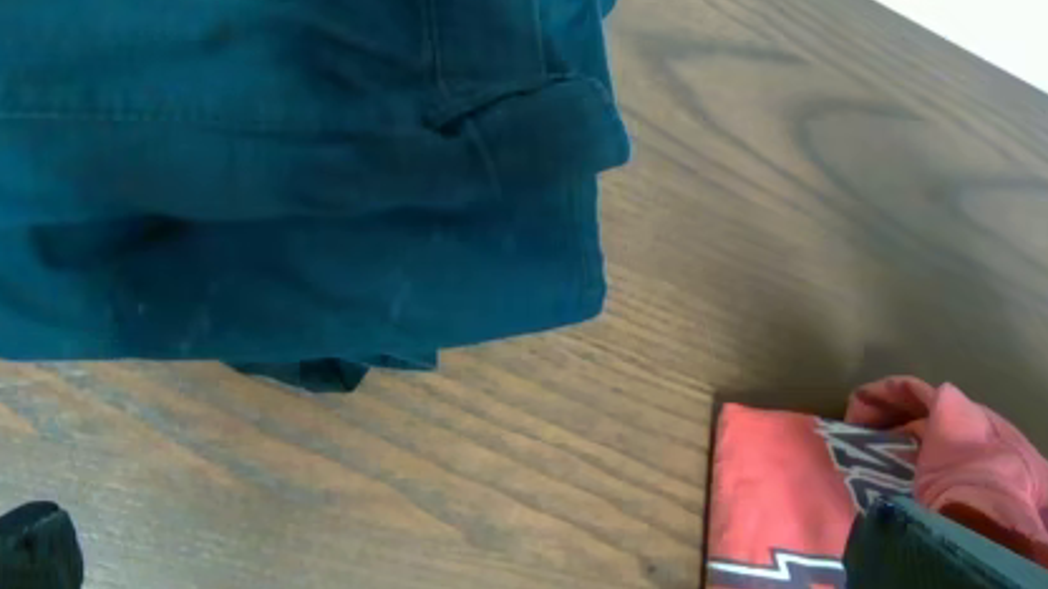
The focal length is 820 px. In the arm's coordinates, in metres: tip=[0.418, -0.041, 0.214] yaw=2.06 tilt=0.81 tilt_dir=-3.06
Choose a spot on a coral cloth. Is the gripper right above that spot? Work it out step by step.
Coral cloth: at (923, 444)
Going straight down, the gripper lands at: (225, 499)
Error right in the image ≈ 0.269 m
Error up in the image ≈ 0.022 m
Image right, in the arm's axes = (cos(yaw), sin(yaw)) = (cos(2.06), sin(2.06)) = (-0.470, 0.883)
Image up, in the arm's axes = (-sin(yaw), cos(yaw)) = (-0.883, -0.470)
Move = error right * image right + error up * image up = 0.269 * (-0.470, 0.883) + 0.022 * (-0.883, -0.470) = (-0.146, 0.227) m
New position = tip + move = (0.418, -0.041) + (-0.146, 0.227) = (0.272, 0.186) m
Length of the move = sqrt((-0.146)^2 + 0.227^2) = 0.270 m
Lined up (within 0.02 m)? 0.270 >= 0.02, so no
